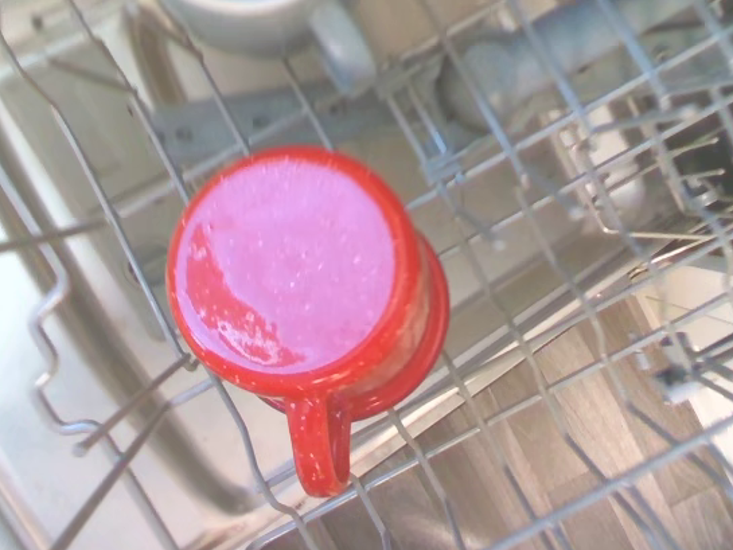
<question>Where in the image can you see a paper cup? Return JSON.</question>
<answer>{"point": null}</answer>
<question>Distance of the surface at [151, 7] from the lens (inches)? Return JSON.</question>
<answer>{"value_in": 23.6}</answer>
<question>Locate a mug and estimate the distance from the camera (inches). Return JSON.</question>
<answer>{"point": [303, 275], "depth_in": 9.6}</answer>
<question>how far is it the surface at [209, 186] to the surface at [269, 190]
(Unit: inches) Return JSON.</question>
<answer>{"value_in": 0.8}</answer>
